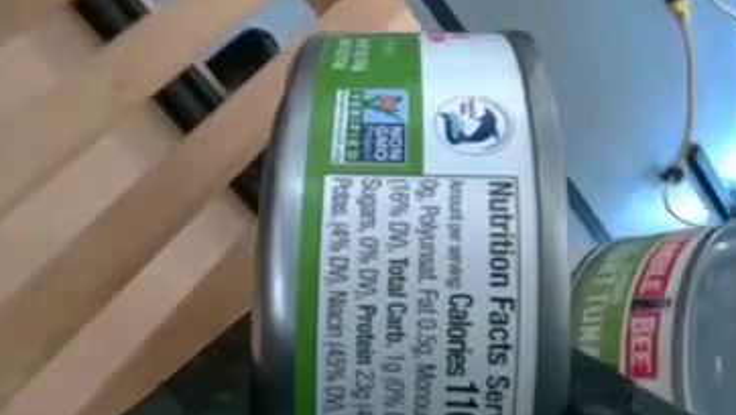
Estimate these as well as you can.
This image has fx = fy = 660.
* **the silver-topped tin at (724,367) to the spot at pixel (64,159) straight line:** 0.16 m
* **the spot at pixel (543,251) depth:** 0.07 m
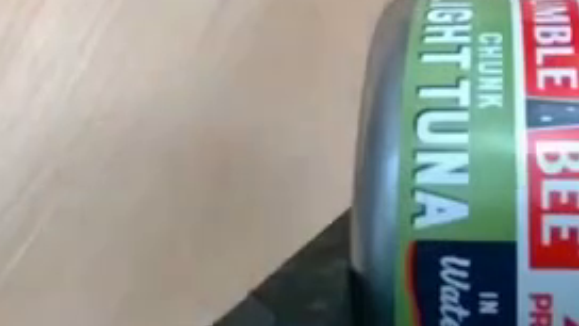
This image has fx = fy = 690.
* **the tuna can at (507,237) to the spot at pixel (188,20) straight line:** 0.12 m
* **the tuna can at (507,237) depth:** 0.07 m
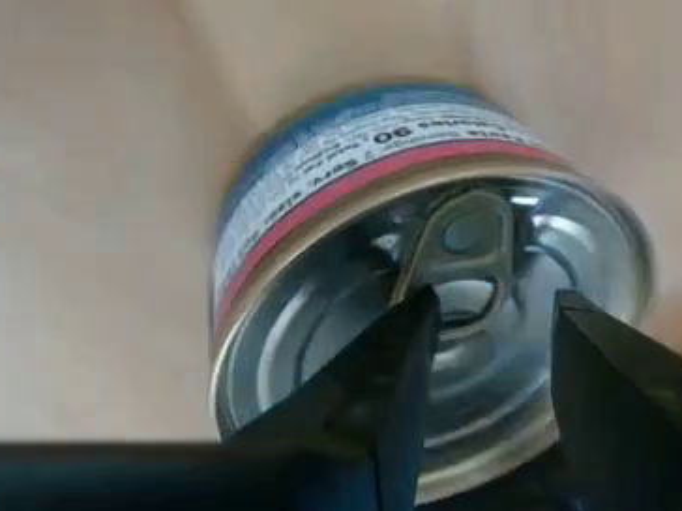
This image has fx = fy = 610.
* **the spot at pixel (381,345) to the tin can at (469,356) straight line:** 0.04 m
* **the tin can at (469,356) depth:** 0.12 m
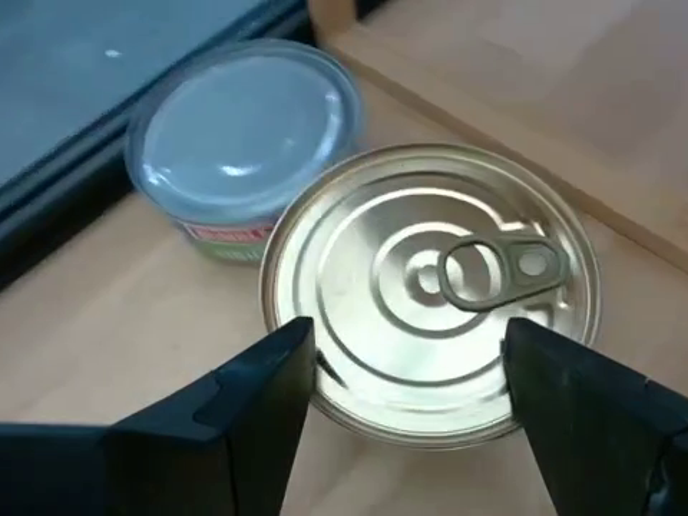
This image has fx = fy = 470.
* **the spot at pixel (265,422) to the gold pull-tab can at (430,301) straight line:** 0.05 m
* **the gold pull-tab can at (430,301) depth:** 0.11 m
